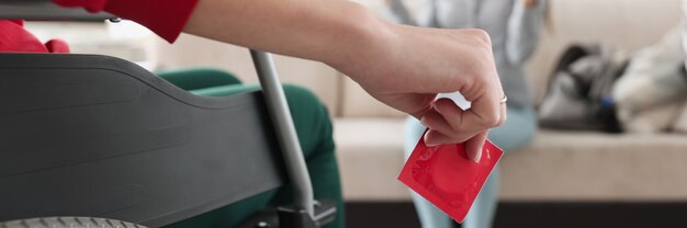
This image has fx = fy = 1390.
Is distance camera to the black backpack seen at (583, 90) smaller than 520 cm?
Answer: Yes.
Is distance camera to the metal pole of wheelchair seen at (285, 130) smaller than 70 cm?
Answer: No.
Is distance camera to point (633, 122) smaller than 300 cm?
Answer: No.
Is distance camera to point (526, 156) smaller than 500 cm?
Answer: Yes.
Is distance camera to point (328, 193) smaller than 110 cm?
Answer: No.
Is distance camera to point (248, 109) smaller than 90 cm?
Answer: No.
